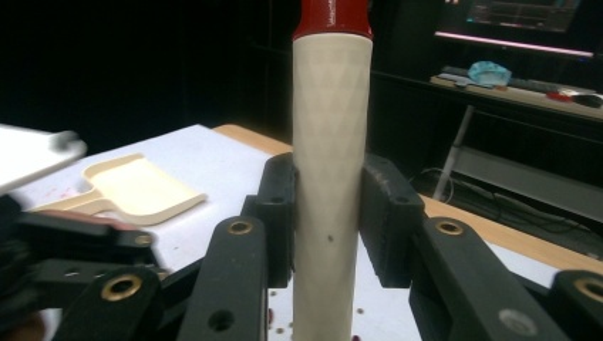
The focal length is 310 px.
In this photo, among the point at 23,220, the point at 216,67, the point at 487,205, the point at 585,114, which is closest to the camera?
the point at 23,220

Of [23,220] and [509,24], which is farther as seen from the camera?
[509,24]

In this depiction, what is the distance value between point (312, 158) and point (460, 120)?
170.9 centimetres

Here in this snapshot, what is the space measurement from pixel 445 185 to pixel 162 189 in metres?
1.604

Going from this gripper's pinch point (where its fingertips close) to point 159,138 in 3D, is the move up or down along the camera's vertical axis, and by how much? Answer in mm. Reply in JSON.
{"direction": "up", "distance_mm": 69}

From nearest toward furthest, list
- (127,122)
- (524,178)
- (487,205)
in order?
(127,122)
(524,178)
(487,205)

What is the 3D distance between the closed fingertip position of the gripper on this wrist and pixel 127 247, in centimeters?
9.2

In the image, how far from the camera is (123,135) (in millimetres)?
1132

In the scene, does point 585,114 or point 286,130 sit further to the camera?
point 286,130

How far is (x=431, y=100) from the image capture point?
5.335 ft

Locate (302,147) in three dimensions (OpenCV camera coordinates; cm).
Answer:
(0.0, -0.7, 9.2)

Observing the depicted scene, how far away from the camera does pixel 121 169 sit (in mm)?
484

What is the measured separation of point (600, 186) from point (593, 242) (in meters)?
0.356

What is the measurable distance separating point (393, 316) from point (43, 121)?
3.618 feet

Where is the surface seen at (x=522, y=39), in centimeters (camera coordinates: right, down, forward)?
(99.9, -59.3, 138.2)

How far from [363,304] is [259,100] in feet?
4.613

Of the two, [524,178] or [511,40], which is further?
[524,178]

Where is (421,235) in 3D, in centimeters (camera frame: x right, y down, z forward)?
(2.8, 1.5, 7.2)

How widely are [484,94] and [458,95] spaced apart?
0.077 metres

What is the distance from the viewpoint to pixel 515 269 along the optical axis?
0.380 meters

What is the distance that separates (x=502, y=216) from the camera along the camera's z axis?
1.684m

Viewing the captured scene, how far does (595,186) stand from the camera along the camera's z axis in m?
1.367

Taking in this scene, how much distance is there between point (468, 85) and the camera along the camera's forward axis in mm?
1115

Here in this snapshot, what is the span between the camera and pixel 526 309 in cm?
5.0

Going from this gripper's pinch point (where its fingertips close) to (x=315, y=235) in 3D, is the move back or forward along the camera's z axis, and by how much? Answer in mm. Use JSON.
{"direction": "back", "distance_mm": 18}

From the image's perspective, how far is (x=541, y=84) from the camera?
52.10 inches

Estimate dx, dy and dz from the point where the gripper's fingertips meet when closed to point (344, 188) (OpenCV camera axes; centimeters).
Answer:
(0.4, -0.1, -2.1)
